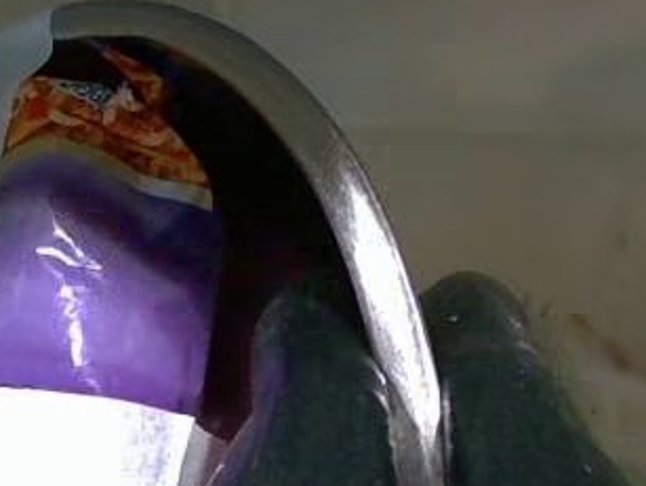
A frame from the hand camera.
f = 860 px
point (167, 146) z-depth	0.12 m
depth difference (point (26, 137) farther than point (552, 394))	0.05 m
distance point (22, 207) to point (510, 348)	0.07 m
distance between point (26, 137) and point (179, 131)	0.02 m
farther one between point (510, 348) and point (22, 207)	point (22, 207)
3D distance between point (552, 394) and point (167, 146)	0.07 m
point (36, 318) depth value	0.11 m
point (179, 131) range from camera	0.13 m
